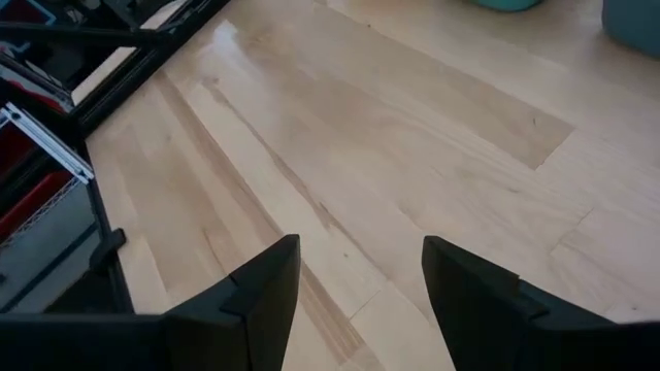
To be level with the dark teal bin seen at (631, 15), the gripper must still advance 0.18 m.
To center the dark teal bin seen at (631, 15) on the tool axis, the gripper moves 0.21 m to the right and 0.09 m up.
